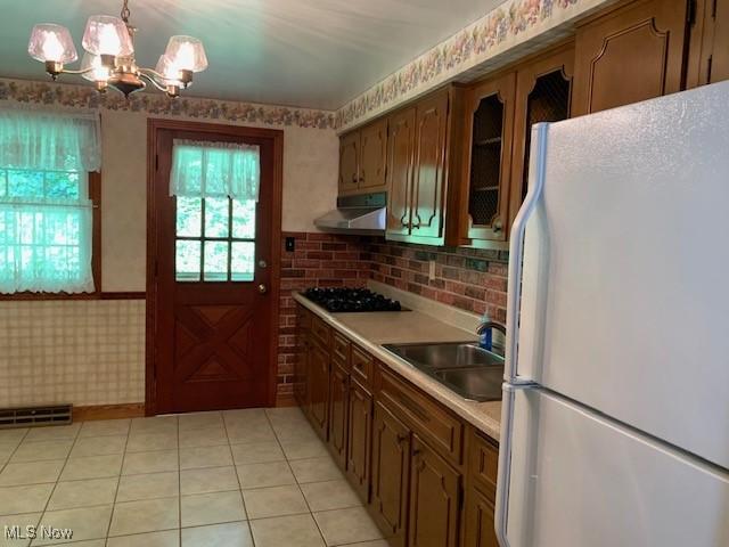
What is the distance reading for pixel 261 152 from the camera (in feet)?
13.9

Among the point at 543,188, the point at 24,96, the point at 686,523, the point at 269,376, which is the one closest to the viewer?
the point at 686,523

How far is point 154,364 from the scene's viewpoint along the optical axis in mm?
4102

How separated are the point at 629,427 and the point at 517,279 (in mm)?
408

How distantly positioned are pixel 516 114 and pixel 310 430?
2.70 m

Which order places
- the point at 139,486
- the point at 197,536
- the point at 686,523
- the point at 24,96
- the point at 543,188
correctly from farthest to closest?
the point at 24,96, the point at 139,486, the point at 197,536, the point at 543,188, the point at 686,523

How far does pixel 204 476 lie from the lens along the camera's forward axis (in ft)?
10.5

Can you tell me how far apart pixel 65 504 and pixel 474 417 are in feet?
7.58

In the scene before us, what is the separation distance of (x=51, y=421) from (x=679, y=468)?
162 inches

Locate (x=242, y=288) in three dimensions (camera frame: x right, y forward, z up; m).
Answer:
(-0.96, 4.27, -0.12)

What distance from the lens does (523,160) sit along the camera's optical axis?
2.12 metres

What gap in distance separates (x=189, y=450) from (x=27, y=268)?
5.47ft

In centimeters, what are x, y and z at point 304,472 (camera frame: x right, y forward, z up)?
(-36, 330, -120)

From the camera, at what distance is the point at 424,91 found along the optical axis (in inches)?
110

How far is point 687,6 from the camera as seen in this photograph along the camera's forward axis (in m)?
1.37

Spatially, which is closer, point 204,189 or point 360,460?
point 360,460

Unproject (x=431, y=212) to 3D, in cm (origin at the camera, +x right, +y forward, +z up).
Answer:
(33, 274, 31)

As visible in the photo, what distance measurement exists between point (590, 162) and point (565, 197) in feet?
0.30

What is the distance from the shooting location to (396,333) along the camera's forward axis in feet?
9.46

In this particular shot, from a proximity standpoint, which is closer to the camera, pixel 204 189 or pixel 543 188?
pixel 543 188

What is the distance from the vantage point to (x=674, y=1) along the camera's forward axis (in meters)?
1.40

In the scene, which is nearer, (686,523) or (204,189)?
(686,523)

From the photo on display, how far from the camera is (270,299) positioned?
4.34 m
